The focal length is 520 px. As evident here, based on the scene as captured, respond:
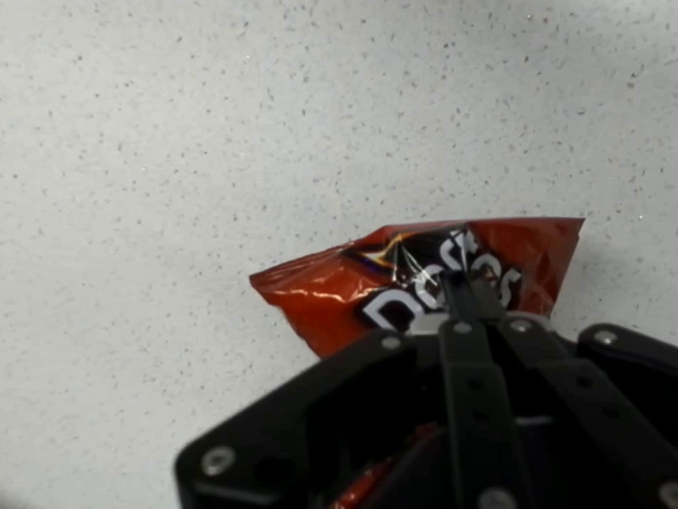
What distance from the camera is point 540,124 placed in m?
0.247

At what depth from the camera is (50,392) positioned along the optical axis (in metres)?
0.398

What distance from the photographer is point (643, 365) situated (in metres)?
0.107

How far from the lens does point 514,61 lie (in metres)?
0.242

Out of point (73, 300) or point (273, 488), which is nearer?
point (273, 488)

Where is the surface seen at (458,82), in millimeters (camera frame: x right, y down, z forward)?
(59, -85, 251)

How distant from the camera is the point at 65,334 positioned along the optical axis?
37.4 cm

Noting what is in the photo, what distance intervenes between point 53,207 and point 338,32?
21.5 cm

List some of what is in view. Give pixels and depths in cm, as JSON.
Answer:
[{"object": "red bag", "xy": [400, 276], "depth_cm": 16.0}]

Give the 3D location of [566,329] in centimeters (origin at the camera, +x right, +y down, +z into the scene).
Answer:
(12.4, 4.1, 27.6)

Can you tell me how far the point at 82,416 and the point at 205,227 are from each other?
195 millimetres

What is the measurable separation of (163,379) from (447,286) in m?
0.272

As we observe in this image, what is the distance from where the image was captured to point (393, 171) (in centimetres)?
27.4

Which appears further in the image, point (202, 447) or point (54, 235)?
point (54, 235)

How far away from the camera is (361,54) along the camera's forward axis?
0.260 meters

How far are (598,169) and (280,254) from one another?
0.177 m

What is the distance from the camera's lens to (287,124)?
28.2cm

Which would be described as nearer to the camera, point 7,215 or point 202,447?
point 202,447
